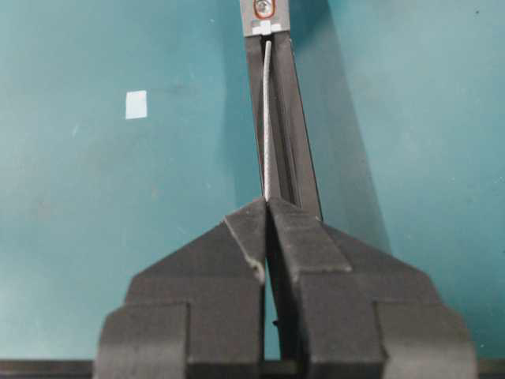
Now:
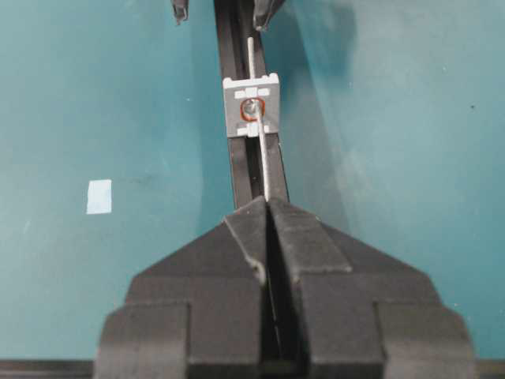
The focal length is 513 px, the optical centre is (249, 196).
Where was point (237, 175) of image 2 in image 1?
[252, 67]
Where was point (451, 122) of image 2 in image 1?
[457, 27]
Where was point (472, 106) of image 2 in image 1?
[476, 12]
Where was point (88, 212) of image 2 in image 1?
[127, 117]
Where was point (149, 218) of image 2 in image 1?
[179, 120]
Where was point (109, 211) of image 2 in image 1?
[145, 116]
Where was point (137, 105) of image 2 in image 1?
[167, 28]
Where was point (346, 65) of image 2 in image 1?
out of view
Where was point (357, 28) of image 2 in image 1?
out of view
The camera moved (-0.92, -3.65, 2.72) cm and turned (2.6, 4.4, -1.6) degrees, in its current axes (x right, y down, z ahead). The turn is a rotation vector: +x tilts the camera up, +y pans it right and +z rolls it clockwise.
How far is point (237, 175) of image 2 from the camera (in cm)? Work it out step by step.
Match in image 1: (252, 67)
Lens distortion: small
Corrected for the turn = (252, 67) rotated by (-2.6, -4.4, 1.6) degrees = (216, 91)
Parallax in y = 91 − 175 = -84 px
Pixels from centre = 91 − 196 = -105 px
Depth = (focal length × move down − pixels from centre × move ahead) / parallax = (513 × (-3.65) − (-105) × 2.72) / (-84) = (-1872.45 − (-285.6)) / (-84) = -1586.85 / (-84) = 18.9 cm
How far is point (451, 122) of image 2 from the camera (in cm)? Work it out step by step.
Match in image 1: (457, 27)
Lens distortion: small
Corrected for the turn = (457, 27) rotated by (-2.6, -4.4, 1.6) degrees = (414, 62)
Parallax in y = 62 − 122 = -60 px
Pixels from centre = 62 − 196 = -134 px
Depth = (focal length × move down − pixels from centre × move ahead) / parallax = (513 × (-3.65) − (-134) × 2.72) / (-60) = (-1872.45 − (-364.48)) / (-60) = -1507.97 / (-60) = 25.1 cm
